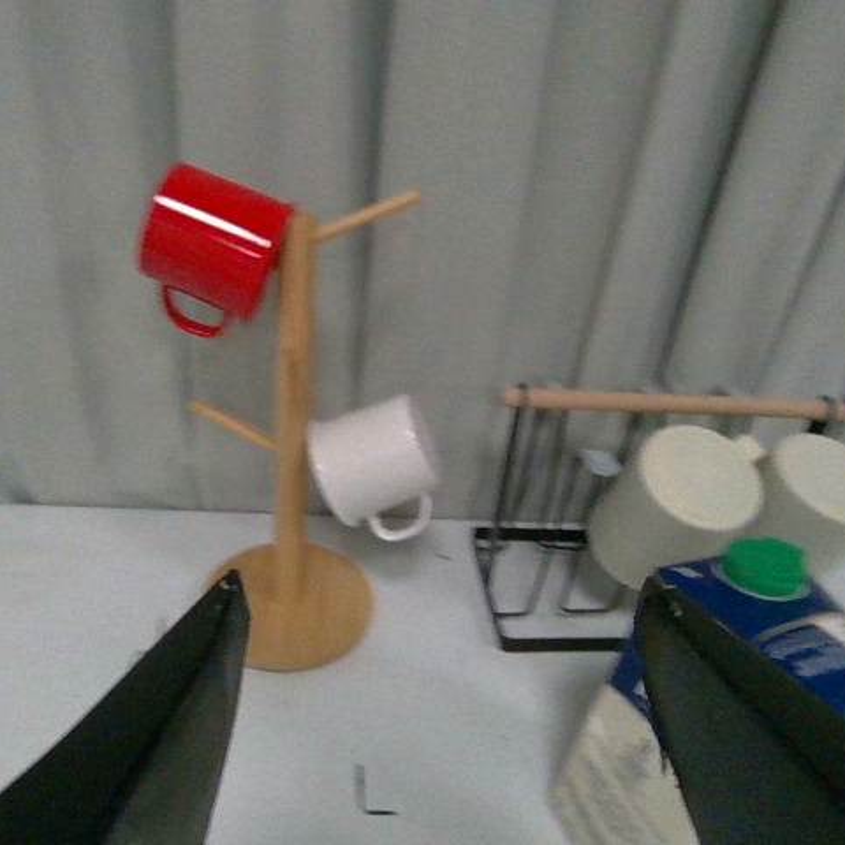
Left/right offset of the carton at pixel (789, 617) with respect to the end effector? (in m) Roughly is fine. 0.15 m to the right or so.
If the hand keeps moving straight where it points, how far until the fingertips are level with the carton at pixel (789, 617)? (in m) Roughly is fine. The carton at pixel (789, 617) is 0.12 m ahead.
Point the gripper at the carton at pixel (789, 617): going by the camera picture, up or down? Looks like down.
